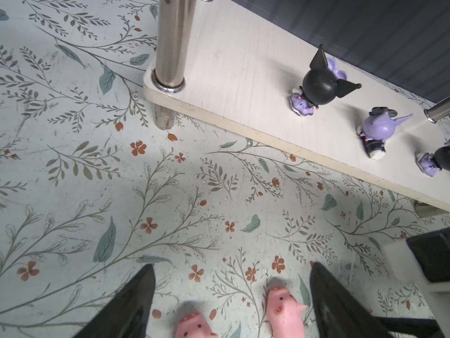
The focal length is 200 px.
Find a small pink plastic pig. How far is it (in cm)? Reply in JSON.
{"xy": [284, 307], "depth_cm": 18.2}
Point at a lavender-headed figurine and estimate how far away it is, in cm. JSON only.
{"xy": [378, 129], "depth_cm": 24.2}
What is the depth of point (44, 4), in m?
0.245
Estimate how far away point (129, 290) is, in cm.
7.5
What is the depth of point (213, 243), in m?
0.207
